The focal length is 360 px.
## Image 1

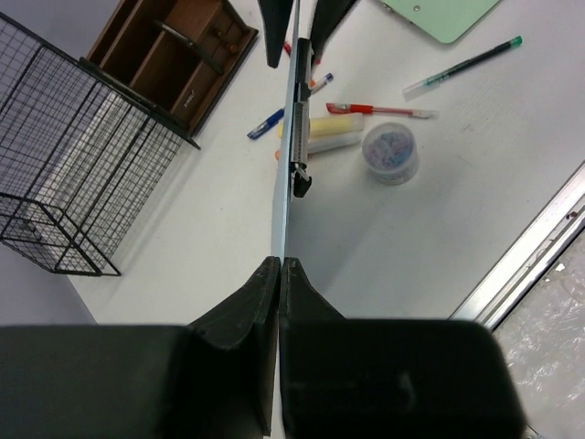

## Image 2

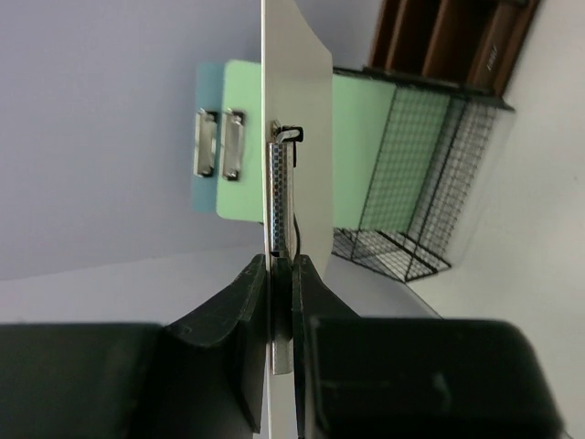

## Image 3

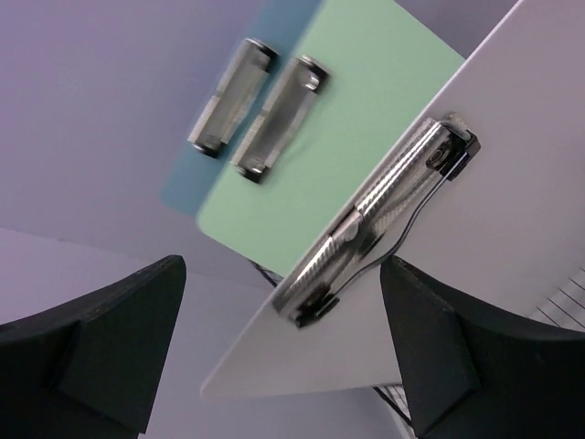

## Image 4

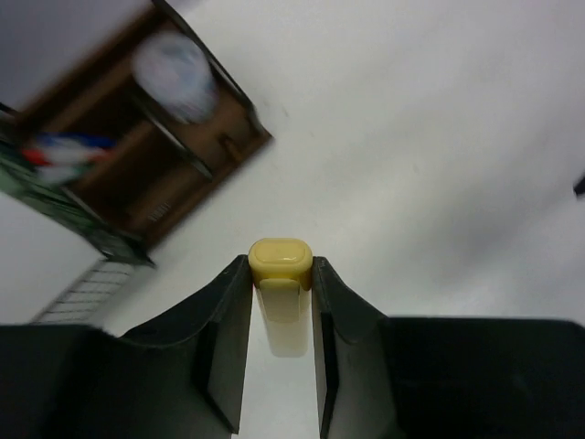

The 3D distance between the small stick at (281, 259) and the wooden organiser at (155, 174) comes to 30.5 cm.
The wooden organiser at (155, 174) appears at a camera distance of 38.5 cm.
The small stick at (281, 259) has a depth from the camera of 12.5 cm.
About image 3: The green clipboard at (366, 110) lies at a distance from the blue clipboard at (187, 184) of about 15.3 cm.
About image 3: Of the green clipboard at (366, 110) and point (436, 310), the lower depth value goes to point (436, 310).
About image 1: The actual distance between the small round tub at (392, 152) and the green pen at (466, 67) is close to 15.0 cm.
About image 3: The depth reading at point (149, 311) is 11.5 cm.
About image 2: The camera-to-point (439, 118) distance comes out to 51.7 cm.
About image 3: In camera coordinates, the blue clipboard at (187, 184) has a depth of 29.5 cm.
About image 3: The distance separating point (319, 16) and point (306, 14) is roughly 2.2 cm.
